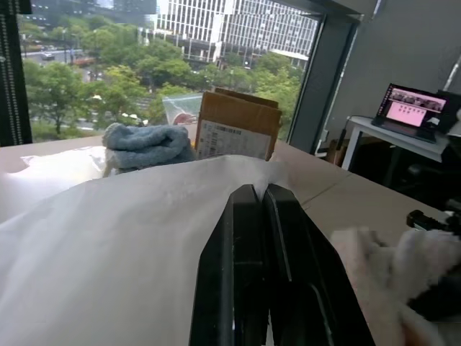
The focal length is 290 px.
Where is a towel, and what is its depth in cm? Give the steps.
Location: (135, 148)
Edges: (107, 150), (187, 136)
Apparent span = sqrt((187 - 107)**2 + (150 - 136)**2) = 81 px
Physical span ~ 11.4 cm
Distance = focal length * physical span / apparent span = 290 * 11.4 / 81 = 40.8 cm
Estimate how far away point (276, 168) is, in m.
0.105
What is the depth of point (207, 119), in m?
0.388
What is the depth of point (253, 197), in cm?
8.5
